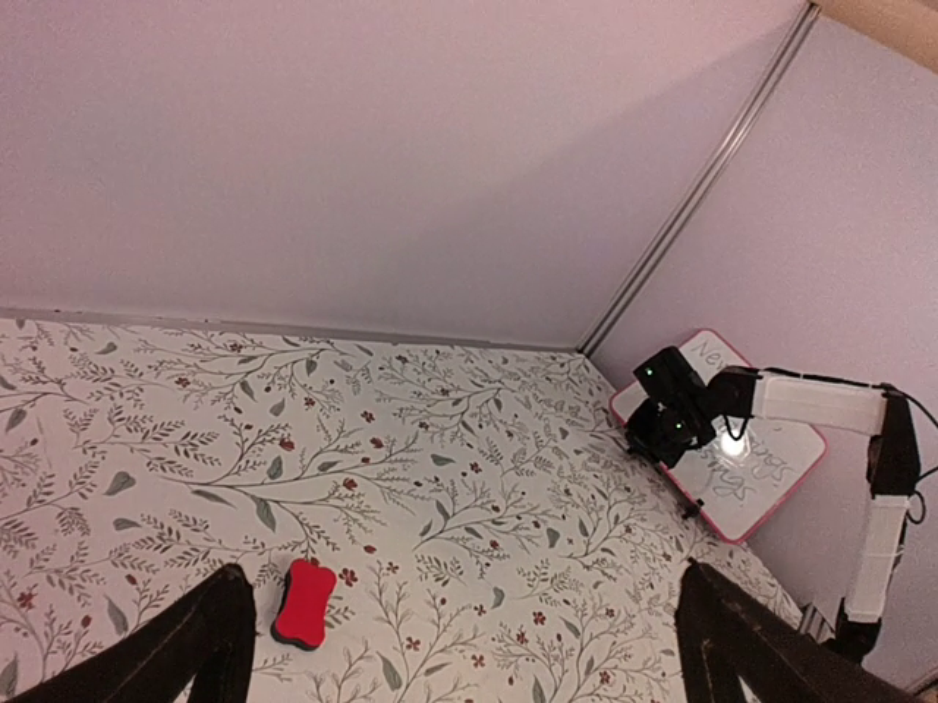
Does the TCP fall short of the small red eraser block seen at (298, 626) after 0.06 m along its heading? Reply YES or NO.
YES
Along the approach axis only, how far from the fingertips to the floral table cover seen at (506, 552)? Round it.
29 cm
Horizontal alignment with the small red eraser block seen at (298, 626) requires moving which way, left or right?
left
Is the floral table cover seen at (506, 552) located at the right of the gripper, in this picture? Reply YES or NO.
YES
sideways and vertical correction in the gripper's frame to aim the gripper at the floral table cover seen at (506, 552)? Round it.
4 cm right; 33 cm down
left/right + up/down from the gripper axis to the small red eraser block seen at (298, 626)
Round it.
12 cm left; 23 cm down
